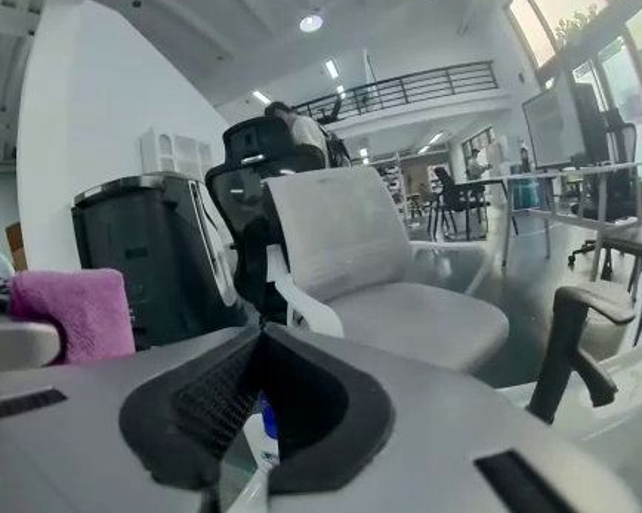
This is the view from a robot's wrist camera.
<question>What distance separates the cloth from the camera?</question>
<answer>2.8 inches</answer>
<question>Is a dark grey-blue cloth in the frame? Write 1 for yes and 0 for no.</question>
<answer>0</answer>
